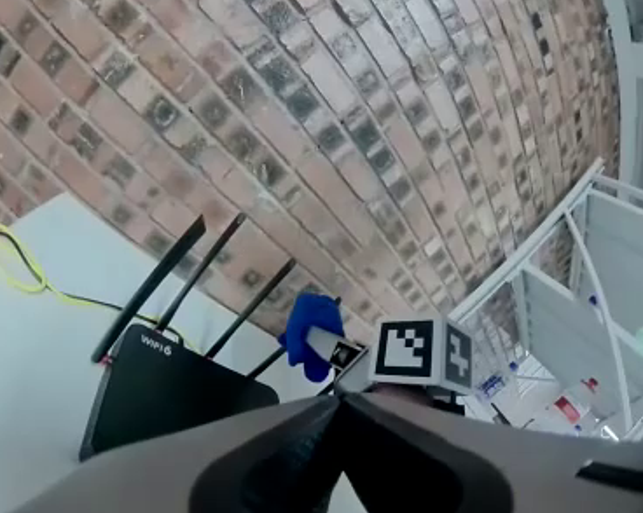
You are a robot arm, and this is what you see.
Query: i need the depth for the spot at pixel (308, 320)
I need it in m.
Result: 0.350m
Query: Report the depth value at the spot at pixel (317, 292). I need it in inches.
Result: 24.4in
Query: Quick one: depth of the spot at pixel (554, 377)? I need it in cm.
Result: 107.2cm
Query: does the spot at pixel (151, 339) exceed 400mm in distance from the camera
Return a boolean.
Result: False
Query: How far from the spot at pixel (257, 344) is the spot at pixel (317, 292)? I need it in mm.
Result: 180mm
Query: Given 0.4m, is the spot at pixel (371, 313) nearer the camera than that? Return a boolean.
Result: False
